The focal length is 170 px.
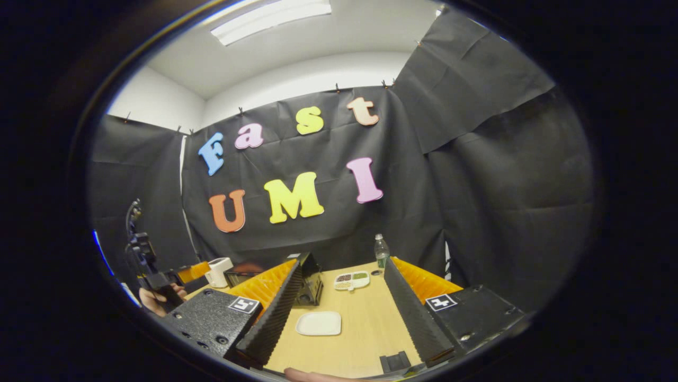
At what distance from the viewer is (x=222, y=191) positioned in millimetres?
1004

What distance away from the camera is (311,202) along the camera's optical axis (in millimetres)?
1019

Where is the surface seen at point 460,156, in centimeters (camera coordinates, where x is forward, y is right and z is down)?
(68.1, 59.9, -21.0)

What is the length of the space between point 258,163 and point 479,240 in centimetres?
141.4

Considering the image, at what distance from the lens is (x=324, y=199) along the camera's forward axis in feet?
3.354

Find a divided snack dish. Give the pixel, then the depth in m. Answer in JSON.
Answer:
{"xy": [351, 279], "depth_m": 0.668}

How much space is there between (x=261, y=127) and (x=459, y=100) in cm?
128.5

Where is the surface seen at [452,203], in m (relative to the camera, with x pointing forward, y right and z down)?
(0.821, 0.632, 0.061)

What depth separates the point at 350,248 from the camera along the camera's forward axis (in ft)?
3.179

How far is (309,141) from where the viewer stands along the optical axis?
108.6 centimetres

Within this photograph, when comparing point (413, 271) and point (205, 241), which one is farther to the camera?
point (205, 241)

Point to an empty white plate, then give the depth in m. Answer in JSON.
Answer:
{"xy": [319, 322], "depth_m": 0.385}

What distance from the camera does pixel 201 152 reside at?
40.11 inches

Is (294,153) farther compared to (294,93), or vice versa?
(294,93)

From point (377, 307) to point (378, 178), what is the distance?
79.9cm

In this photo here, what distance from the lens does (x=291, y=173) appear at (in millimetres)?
1055

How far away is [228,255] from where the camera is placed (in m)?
0.941

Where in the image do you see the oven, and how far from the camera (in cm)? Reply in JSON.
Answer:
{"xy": [310, 281], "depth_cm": 52.4}

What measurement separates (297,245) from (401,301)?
3.126 ft
